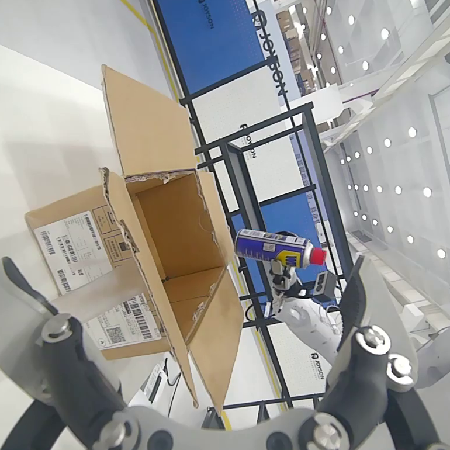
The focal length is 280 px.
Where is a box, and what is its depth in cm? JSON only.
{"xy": [156, 217], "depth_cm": 65.7}
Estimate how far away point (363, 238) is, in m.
6.260
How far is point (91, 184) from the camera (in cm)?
51.3
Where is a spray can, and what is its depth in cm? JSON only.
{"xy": [296, 252], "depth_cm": 55.5}
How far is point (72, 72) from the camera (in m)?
1.580
